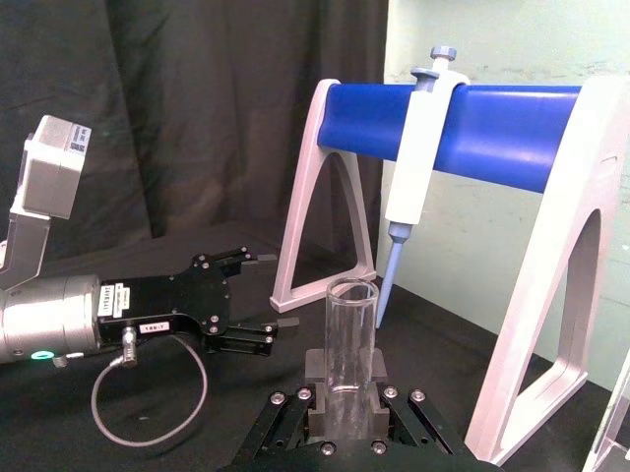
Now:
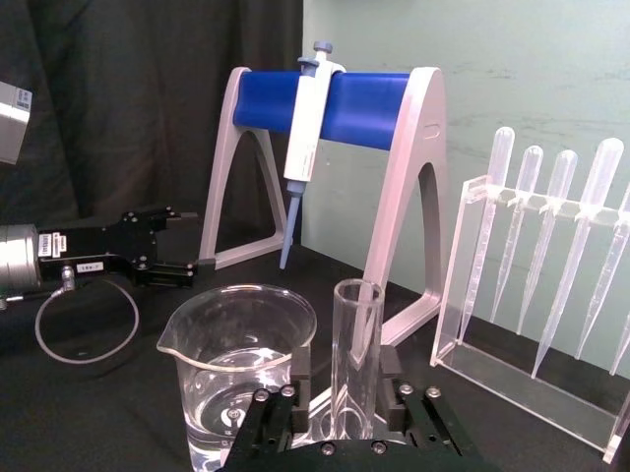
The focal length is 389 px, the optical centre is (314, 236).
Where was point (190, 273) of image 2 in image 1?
[269, 339]
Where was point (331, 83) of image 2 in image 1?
[452, 99]
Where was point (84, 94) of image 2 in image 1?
[159, 111]
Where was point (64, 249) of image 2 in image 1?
[126, 306]
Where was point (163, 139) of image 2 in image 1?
[237, 154]
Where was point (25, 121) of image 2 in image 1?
[78, 168]
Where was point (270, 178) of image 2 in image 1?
[355, 203]
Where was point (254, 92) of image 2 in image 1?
[345, 109]
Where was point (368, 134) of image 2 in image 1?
[507, 168]
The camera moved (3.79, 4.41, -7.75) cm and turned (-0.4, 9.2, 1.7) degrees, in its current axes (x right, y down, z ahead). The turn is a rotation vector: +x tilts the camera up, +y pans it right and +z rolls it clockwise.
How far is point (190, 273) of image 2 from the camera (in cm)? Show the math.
Match in image 1: (269, 339)
Lens distortion: small
Corrected for the turn = (269, 339) rotated by (0.4, -9.2, -1.7) degrees = (207, 342)
Shift in y = 342 - 273 = 69 px
Pixels from centre = 342 - 236 = 106 px
Depth = (focal length × move down - pixels from centre × move ahead) / shift = (389 × 4.41 - 106 × (-7.75)) / 69 = (1715.49 - (-821.5)) / 69 = 2536.99 / 69 = 36.8 cm
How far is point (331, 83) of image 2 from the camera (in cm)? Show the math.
Match in image 1: (452, 99)
Lens distortion: small
Corrected for the turn = (452, 99) rotated by (0.4, -9.2, -1.7) degrees = (381, 99)
Shift in x = 381 - 331 = 50 px
Pixels from centre = 381 - 314 = 67 px
Depth = (focal length × move right - pixels from centre × move ahead) / shift = (389 × 3.79 - 67 × (-7.75)) / 50 = (1474.31 - (-519.25)) / 50 = 1993.56 / 50 = 39.9 cm
